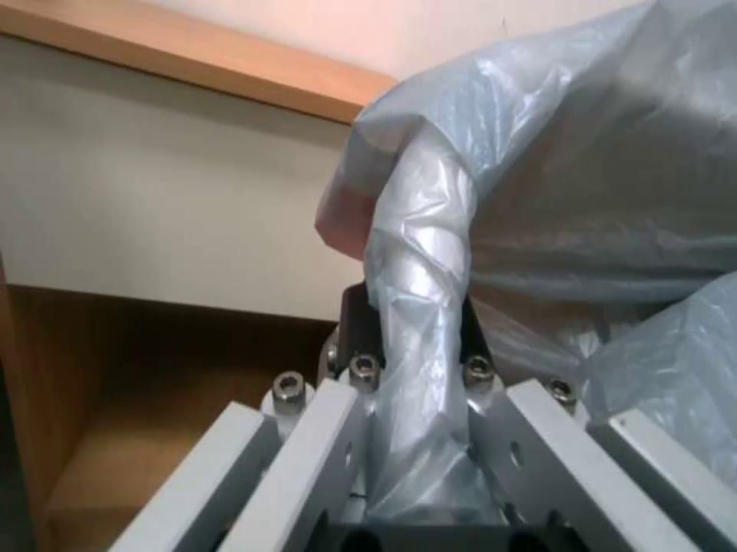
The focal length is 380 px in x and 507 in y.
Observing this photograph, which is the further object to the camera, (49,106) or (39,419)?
(39,419)

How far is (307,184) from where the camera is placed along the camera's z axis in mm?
306

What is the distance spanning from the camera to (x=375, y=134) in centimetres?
13.3

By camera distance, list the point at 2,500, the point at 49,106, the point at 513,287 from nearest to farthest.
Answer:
the point at 513,287 → the point at 49,106 → the point at 2,500

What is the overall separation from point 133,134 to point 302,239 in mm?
136

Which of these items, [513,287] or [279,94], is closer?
[513,287]

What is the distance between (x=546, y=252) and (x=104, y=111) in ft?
0.957

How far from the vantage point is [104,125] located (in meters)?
0.261

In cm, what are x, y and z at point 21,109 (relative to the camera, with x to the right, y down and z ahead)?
(-23.6, -8.4, 25.0)

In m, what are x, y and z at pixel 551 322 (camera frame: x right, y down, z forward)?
(0.101, 0.020, 0.206)

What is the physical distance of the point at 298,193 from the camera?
0.307 meters

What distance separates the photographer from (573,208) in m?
0.172

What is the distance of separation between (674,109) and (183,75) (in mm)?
263

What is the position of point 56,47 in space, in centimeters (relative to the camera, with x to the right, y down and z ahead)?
(-20.0, -10.9, 23.6)

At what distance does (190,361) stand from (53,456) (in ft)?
0.706

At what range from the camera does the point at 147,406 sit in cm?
52.7

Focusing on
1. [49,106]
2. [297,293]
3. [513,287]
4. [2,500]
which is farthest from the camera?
[2,500]

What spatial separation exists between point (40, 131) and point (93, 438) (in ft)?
1.116

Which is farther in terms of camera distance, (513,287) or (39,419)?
(39,419)

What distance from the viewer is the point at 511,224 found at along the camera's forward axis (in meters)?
0.175

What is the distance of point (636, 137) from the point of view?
147 mm

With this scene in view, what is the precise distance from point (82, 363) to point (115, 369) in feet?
0.366

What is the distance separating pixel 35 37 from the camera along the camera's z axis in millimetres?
224
